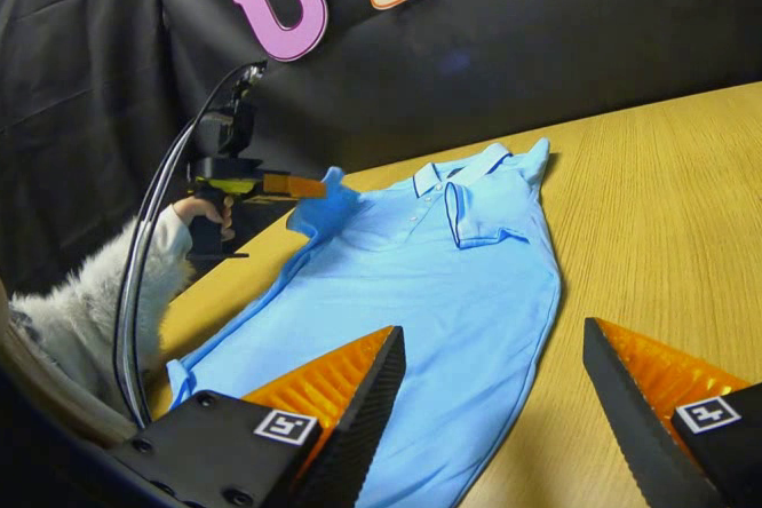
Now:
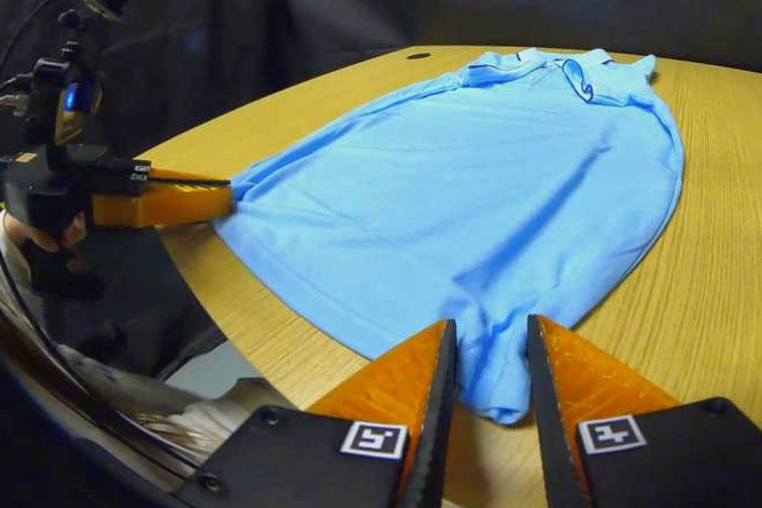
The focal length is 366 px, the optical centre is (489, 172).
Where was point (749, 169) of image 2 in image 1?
[646, 330]
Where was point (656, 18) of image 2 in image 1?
[549, 79]
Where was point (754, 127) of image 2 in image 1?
[672, 221]
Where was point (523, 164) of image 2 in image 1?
hidden
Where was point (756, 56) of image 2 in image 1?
[678, 77]
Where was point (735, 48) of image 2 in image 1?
[649, 78]
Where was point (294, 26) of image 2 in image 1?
hidden
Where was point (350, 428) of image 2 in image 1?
on the gripper
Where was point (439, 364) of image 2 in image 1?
on the gripper
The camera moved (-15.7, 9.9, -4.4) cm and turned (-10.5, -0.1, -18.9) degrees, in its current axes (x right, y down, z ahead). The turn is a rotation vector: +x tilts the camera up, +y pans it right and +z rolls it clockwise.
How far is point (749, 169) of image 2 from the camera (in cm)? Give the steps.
Same point in image 1: (646, 330)
Lens distortion: too large to triangulate
Depth ≈ 25.0 cm
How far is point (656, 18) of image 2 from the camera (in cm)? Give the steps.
Same point in image 1: (549, 79)
Lens distortion: too large to triangulate
Depth ≈ 62.3 cm
